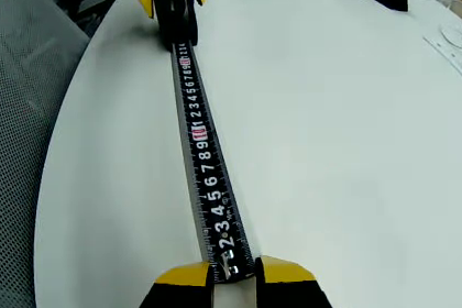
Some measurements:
What's the grasp width for the tape measure at (224, 246) (metres)? Digits only. Answer: 0.026
